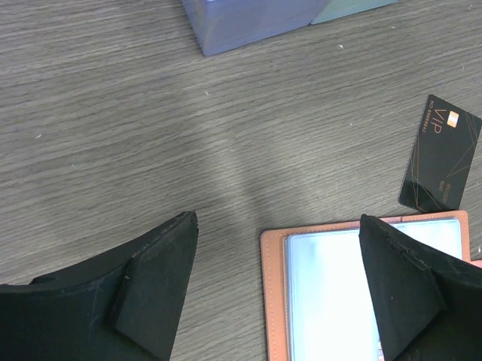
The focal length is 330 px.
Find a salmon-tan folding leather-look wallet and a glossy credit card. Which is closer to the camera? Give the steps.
Salmon-tan folding leather-look wallet: pixel (275, 238), depth: about 20.4 cm
Glossy credit card: pixel (437, 172), depth: about 24.3 cm
Depths: 20.4 < 24.3
Closer to the camera: salmon-tan folding leather-look wallet
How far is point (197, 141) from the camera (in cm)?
19.5
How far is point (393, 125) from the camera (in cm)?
23.3
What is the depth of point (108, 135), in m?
0.182
